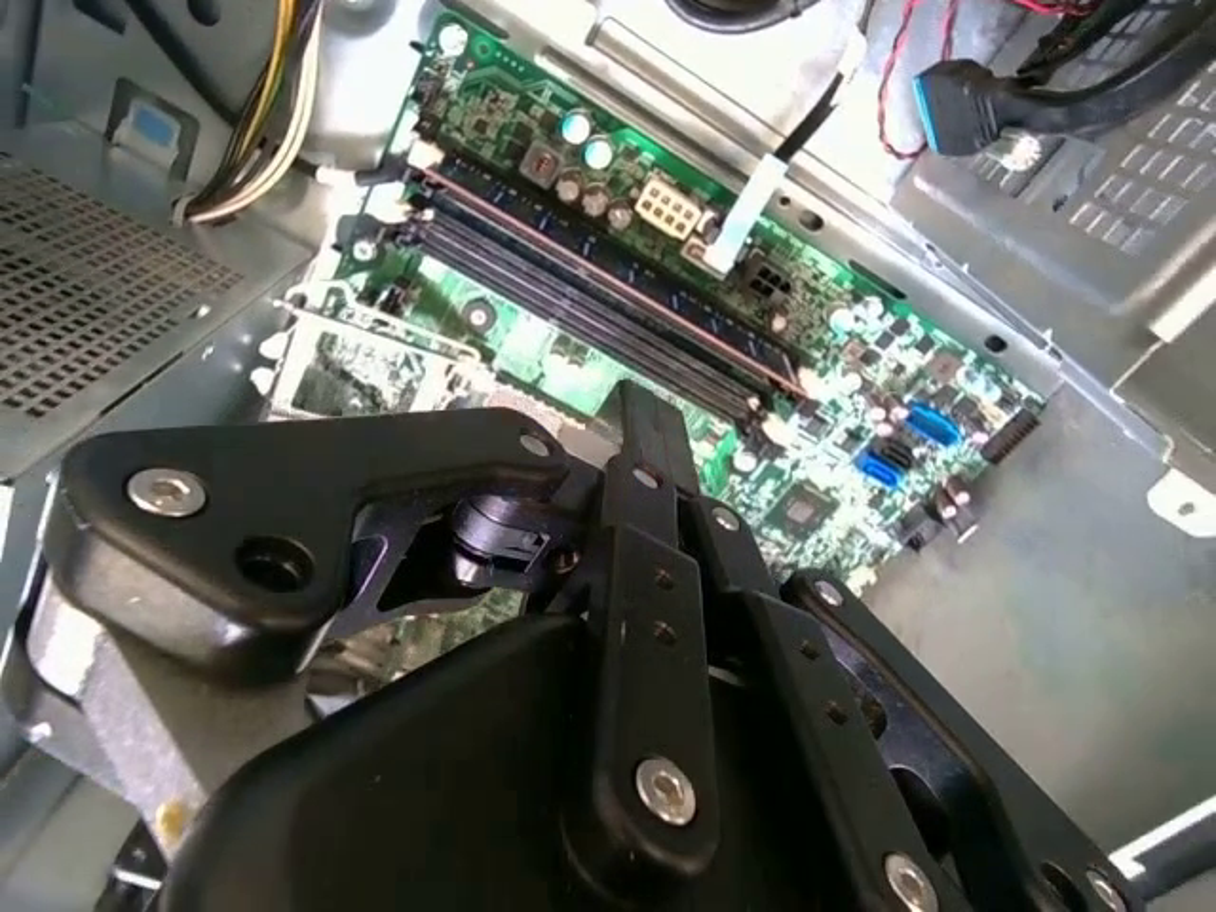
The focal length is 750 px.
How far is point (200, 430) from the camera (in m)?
0.08
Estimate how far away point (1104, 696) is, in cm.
21.0
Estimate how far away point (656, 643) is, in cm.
8.0
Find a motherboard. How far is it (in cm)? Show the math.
Pixel: (538, 276)
Opposite edges: (379, 218), (970, 497)
Size in pixels = √((970 − 379)² + (497 − 218)²) = 654 px
Physical size ≈ 23.3 cm
Distance from the camera = focal length × physical size ÷ size in pixels = 750 × 23.3 ÷ 654 = 26.7 cm
